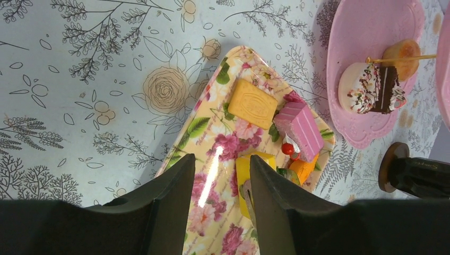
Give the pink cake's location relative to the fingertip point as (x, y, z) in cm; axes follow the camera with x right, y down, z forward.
[7.4, -2.7, 9.0]
